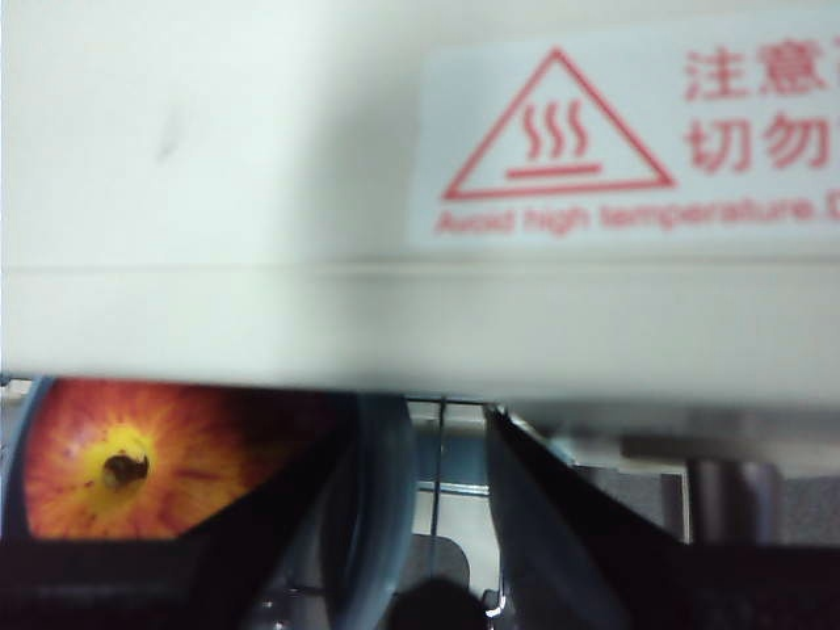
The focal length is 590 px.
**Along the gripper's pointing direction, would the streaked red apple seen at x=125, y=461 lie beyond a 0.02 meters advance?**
No.

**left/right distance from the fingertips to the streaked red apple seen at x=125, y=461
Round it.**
About 0.07 meters to the left.

